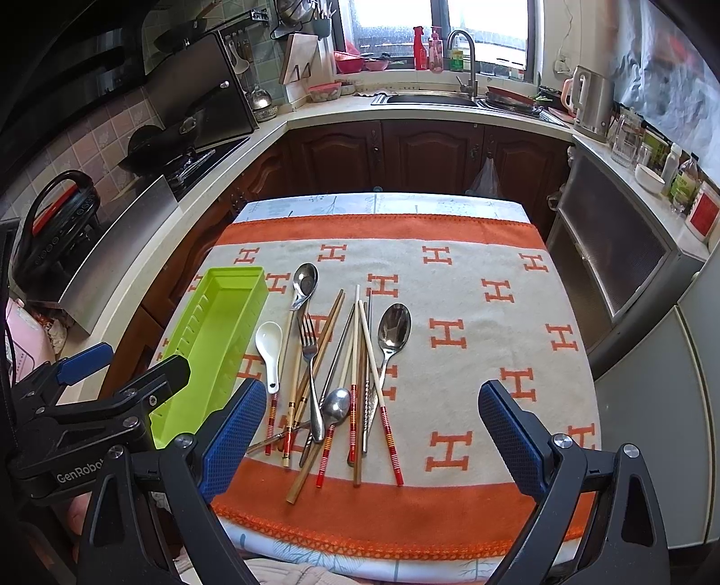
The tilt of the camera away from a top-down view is 41 deg.
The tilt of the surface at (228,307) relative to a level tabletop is 1 deg.
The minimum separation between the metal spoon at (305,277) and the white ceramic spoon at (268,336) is 1.3 inches.
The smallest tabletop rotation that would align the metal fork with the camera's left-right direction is 78 deg.
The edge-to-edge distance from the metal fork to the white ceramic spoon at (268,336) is 1.0 inches.
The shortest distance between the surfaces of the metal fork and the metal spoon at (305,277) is 0.9 inches.
